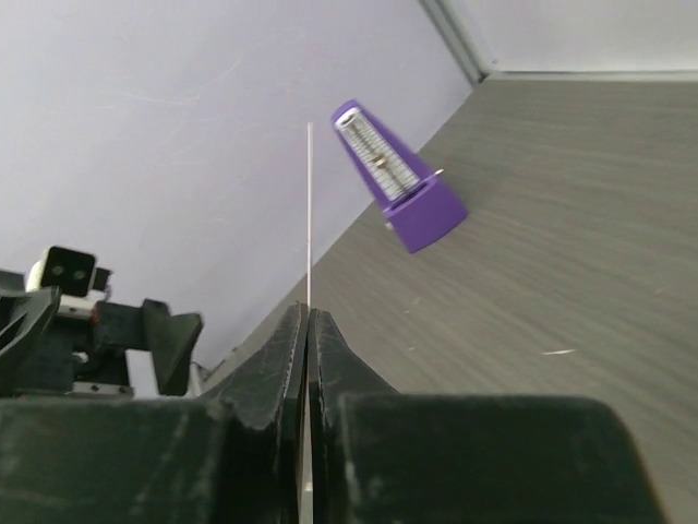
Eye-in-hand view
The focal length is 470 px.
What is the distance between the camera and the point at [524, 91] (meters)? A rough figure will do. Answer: ~0.71 metres.
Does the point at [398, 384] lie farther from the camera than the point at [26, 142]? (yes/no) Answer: No.
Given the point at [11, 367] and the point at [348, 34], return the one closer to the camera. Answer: The point at [11, 367].
